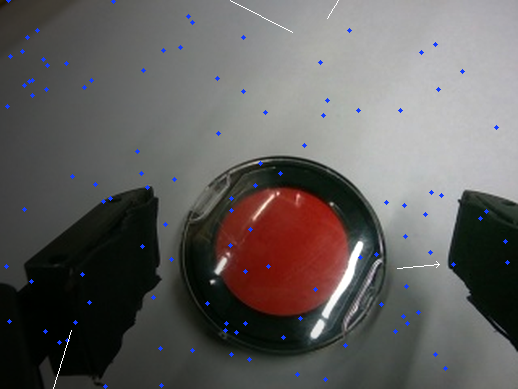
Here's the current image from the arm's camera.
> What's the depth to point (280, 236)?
It's roughly 0.108 m from the lens.
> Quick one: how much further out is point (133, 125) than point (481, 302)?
Around 0.058 m, I think.
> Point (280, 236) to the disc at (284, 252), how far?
I get 0.005 m.
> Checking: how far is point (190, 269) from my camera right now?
The depth is 0.103 m.
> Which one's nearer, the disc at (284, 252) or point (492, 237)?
Point (492, 237) sits closer.
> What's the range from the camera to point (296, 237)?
0.108 m.
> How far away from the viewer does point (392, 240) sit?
It's 0.116 m away.
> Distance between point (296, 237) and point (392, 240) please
Just about 0.034 m.
